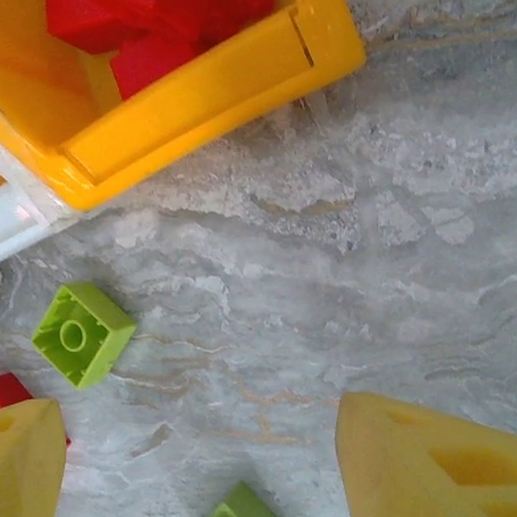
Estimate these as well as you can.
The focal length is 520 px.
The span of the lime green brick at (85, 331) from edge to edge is 3.6 cm.
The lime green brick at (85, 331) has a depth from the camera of 21.2 cm.
